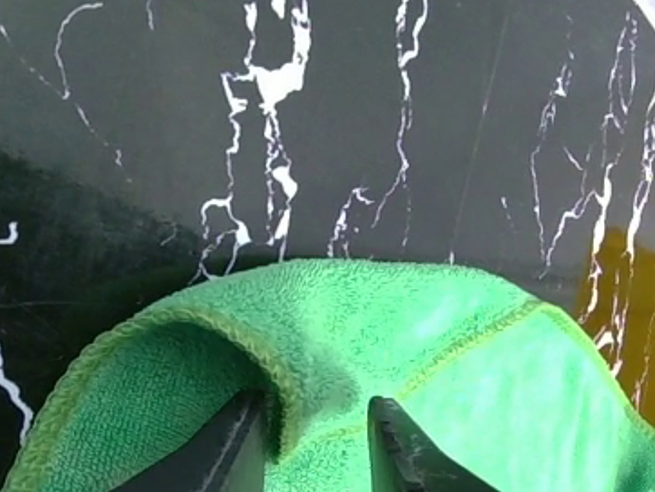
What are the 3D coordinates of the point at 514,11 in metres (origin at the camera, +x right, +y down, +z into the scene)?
(0.057, -0.071, 0.223)

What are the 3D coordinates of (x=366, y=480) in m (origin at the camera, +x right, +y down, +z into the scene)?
(0.010, 0.062, 0.180)

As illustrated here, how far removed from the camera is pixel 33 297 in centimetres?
12.0

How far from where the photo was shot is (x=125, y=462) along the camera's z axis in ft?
0.419

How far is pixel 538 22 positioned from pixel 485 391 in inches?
4.67

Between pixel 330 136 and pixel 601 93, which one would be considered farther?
pixel 601 93

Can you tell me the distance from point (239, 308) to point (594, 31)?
0.190 metres

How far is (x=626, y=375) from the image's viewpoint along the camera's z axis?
31.1cm

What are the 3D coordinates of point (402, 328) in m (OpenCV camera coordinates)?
(0.020, 0.022, 0.183)

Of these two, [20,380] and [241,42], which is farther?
[241,42]

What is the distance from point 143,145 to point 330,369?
0.063 m

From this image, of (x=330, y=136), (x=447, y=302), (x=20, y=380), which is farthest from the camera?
(x=447, y=302)

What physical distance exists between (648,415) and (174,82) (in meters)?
0.294

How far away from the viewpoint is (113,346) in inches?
4.86

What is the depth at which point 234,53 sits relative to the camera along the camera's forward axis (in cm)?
14.8

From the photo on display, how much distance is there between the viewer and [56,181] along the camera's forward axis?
122mm

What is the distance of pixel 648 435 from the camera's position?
31.2 cm

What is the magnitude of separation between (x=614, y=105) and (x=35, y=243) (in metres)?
0.231

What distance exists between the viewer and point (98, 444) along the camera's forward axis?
123mm

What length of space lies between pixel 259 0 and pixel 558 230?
14.7cm

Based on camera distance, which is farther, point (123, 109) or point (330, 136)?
point (330, 136)

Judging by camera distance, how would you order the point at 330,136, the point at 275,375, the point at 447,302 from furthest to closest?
1. the point at 447,302
2. the point at 330,136
3. the point at 275,375

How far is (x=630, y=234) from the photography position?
0.985ft
